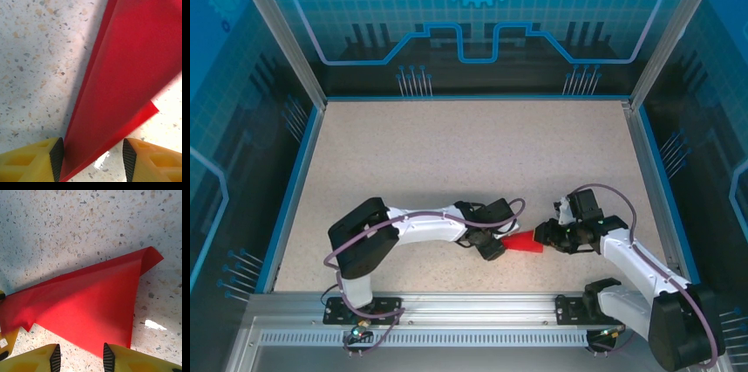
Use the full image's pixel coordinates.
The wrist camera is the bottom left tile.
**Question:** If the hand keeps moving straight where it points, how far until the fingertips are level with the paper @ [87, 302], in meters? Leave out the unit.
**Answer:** 0.04

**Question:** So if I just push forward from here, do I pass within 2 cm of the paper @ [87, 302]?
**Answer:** yes

